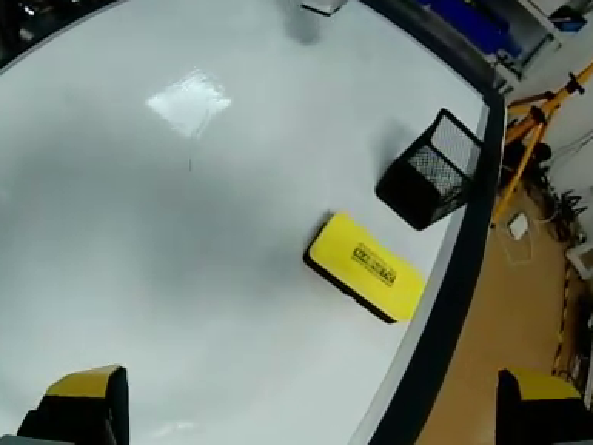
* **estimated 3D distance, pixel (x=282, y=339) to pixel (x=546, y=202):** 2581 mm.
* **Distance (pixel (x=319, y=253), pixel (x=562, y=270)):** 2387 mm.
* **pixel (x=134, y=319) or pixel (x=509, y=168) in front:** Pixel (x=134, y=319).
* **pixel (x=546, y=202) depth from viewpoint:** 1954 mm.
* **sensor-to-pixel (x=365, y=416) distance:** 240 mm.
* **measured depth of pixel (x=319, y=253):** 268 mm.
